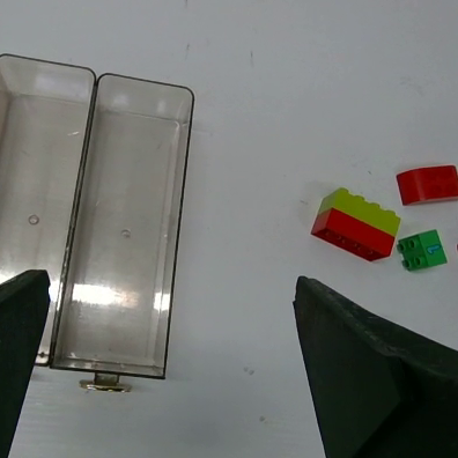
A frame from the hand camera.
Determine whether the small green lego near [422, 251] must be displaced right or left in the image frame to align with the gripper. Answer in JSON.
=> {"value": "left"}
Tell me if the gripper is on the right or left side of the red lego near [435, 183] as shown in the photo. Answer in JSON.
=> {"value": "left"}
